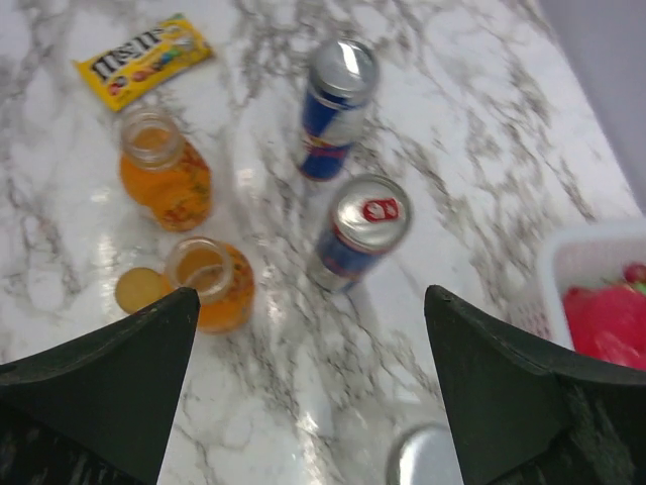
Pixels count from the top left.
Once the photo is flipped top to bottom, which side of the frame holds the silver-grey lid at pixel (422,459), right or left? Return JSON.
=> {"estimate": "right"}
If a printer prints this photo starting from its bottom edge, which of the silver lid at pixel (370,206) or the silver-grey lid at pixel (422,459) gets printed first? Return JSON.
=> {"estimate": "the silver-grey lid"}
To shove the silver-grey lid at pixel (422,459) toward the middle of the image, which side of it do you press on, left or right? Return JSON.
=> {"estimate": "right"}
